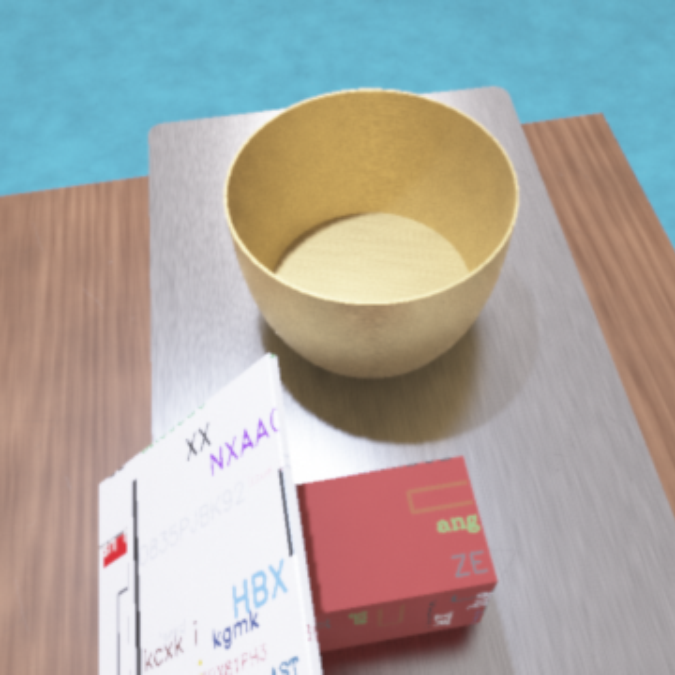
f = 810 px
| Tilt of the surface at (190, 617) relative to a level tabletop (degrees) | 45° |
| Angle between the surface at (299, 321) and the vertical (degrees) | 4° |
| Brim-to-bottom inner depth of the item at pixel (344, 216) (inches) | 3 in |
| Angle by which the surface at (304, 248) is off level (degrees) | 1° |
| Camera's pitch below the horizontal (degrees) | 56° |
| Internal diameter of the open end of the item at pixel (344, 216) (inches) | 5 in |
